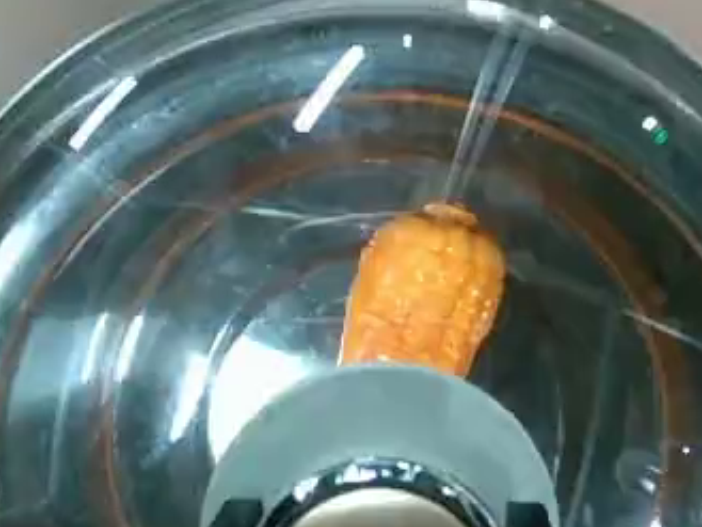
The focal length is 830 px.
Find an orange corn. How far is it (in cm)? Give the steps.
Position in the image: (423, 291)
Edges: (353, 277), (504, 297)
Apparent size = sqrt((504 - 353)^2 + (297 - 277)^2) = 152 px
Real size: about 4.2 cm
Distance from the camera = focal length * real size / apparent size = 830 * 4.2 / 152 = 22.9 cm
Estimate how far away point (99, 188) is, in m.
0.197
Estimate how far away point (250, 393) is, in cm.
23.7
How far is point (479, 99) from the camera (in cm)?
20.1
